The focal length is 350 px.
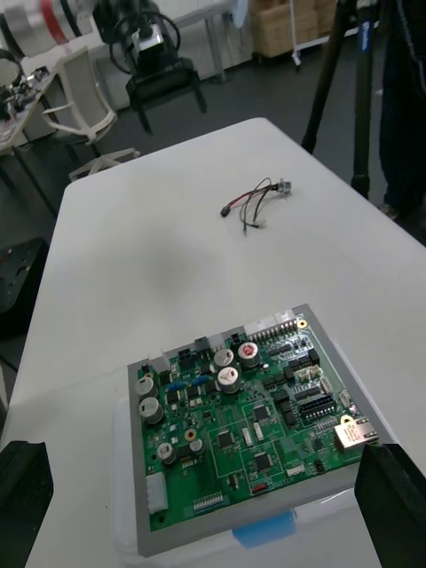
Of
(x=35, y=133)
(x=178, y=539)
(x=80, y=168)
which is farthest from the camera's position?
(x=35, y=133)

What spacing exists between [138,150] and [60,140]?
2.666 ft

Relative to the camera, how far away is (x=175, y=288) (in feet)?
2.110

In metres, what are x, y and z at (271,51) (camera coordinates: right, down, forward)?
(0.756, -2.809, 4.142)

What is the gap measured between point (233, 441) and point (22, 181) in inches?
161.47

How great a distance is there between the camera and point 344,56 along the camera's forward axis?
4.070 metres

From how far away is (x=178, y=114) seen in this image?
4038 mm

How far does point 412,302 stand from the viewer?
485mm

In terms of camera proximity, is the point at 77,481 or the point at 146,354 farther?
the point at 146,354

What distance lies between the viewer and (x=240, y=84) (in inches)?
169.42

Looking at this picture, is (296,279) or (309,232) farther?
(309,232)

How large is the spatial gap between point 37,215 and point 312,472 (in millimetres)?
3151

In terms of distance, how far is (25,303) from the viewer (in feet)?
6.019

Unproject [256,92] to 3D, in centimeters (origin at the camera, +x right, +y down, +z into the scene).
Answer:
(54.1, -217.3, 391.4)

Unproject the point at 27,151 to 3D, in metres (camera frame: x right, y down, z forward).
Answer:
(-2.238, -1.654, 4.275)

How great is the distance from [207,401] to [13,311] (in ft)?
5.711

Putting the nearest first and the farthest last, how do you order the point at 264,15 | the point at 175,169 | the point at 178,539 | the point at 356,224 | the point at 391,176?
the point at 178,539 → the point at 356,224 → the point at 175,169 → the point at 391,176 → the point at 264,15

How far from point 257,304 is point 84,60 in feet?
9.872

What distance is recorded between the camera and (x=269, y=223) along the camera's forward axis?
71.6 centimetres

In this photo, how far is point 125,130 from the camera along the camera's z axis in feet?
13.449

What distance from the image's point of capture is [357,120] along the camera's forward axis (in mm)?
937

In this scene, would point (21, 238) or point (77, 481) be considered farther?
point (21, 238)

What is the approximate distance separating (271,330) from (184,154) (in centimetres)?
92.1
